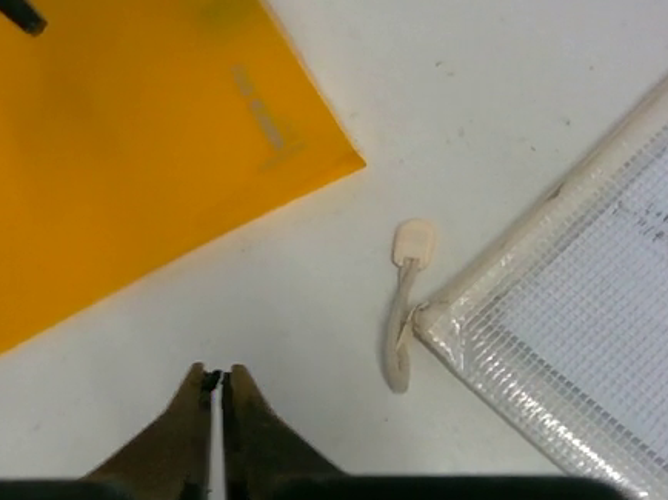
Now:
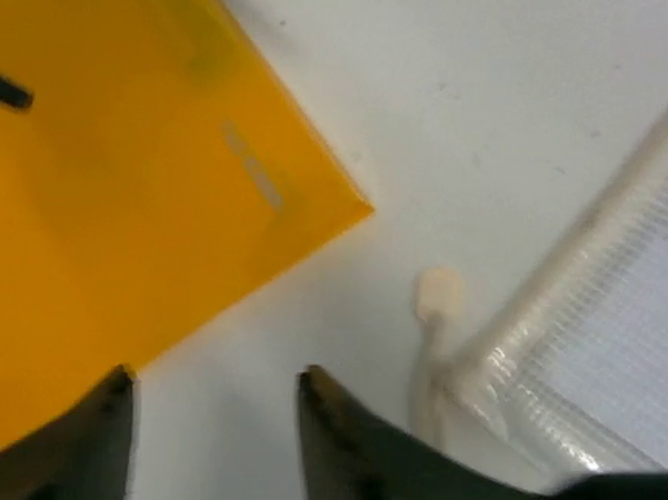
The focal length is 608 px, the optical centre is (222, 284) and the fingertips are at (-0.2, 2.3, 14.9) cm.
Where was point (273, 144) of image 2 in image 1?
[277, 94]
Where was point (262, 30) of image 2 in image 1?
out of view
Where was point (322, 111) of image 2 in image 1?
[326, 70]
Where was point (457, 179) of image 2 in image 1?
[444, 145]
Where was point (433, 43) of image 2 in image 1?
[434, 25]
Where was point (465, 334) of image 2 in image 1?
[436, 280]
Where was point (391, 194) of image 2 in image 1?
[383, 151]
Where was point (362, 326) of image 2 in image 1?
[342, 266]
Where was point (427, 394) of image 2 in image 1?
[396, 330]
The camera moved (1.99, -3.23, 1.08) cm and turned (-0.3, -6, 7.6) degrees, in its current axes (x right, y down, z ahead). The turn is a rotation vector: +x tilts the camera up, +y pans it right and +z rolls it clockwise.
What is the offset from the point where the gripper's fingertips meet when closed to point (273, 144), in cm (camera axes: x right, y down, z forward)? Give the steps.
In image 1: (277, 94)
Lens distortion: small
With the camera's turn undone = (277, 94) rotated by (0.3, 6, -7.6) degrees = (316, 78)
Disparity in y = 78 - 144 = -66 px
Pixels from centre = 78 - 284 = -206 px
Depth = (focal length * move down - pixels from centre * move ahead) / disparity = (608 * (-3.23) - (-206) * 1.08) / (-66) = (-1963.84 - (-222.48)) / (-66) = -1741.36 / (-66) = 26.4 cm
Right of the camera = (x - centre x) * depth / focal length = (273 - 222) * 26.4 / 608 = 2.2 cm
Down from the camera = (y - centre y) * depth / focal length = (144 - 284) * 26.4 / 608 = -6.1 cm
From the fingertips = (right, down, depth) - fingertips = (2.2, -6.1, 26.4) - (-0.2, 2.3, 14.9) = (2.4, -8.4, 11.5) cm
Between the fingers? no
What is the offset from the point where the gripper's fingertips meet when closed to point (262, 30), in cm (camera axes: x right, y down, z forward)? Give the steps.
In image 1: out of view, so can't triangulate
Depth by eye ≈ 28.9 cm
Right of the camera = (x - centre x) * depth / focal length = (262 - 222) * 28.9 / 608 = 1.9 cm
Down from the camera = (y - centre y) * depth / focal length = (30 - 284) * 28.9 / 608 = -12.1 cm
From the fingertips = (right, down, depth) - fingertips = (1.9, -12.1, 28.9) - (-0.2, 2.3, 14.9) = (2.1, -14.4, 14.0) cm
Between the fingers? no
